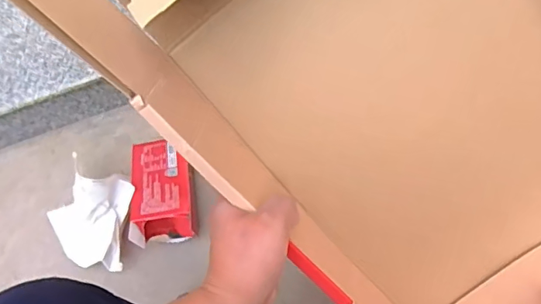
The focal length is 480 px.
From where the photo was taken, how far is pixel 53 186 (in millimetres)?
967

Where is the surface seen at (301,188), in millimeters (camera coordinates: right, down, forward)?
(31, 35, 471)

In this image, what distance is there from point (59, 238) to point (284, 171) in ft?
1.91

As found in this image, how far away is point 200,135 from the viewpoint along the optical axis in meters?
0.36

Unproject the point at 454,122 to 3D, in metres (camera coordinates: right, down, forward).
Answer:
(0.180, -0.028, 0.472)

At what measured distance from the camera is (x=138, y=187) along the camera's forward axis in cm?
88.5

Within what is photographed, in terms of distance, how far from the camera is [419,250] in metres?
0.50

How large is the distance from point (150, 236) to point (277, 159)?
46.4 centimetres

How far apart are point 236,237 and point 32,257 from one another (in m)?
0.69

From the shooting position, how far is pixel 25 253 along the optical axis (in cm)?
90.5

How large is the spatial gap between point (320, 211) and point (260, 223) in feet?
0.43

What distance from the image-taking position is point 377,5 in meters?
0.43

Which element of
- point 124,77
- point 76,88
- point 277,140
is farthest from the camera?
point 76,88

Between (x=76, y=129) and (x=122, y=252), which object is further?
(x=76, y=129)

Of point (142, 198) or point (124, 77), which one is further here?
point (142, 198)

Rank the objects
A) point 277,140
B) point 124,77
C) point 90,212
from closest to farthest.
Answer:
point 124,77 → point 277,140 → point 90,212

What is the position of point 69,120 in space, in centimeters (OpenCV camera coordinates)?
(-42.7, -6.7, 102.4)

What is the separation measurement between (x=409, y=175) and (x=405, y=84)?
0.09m

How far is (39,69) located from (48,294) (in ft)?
2.21

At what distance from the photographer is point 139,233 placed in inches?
32.97

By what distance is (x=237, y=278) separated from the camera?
34.7 cm

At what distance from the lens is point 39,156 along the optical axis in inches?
40.07

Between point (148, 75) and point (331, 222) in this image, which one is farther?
point (331, 222)
